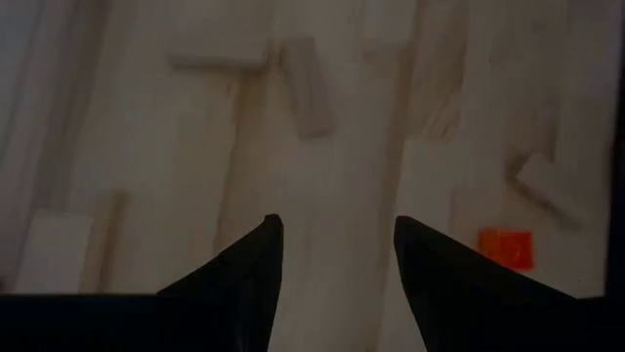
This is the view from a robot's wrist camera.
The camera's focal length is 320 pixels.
(1) distance from the spot at pixel (225, 122) to the red-orange brick at (506, 248) in cm? Roughly is fine.
Solution: 24
(2) ok so the spot at pixel (147, 215) and the spot at pixel (560, 148), which one is further away from the camera in this shot
Solution: spot at pixel (560, 148)
(3) What's the spatial distance between the spot at pixel (354, 213) and the spot at pixel (575, 156) in cm? Roughly is fine.
Solution: 21
(4) Depth to the red-orange brick at (506, 248), please. Answer in cm. Roughly is fine.
Solution: 25
(5) Tell me how far into the scene the spot at pixel (354, 213) sits, measured from the camera. Answer in cm. Roughly is fine.
Solution: 26
(6) Measure how far the spot at pixel (560, 148) and the spot at pixel (147, 215) are from each other. Answer in cm. Roughly is fine.
Solution: 35
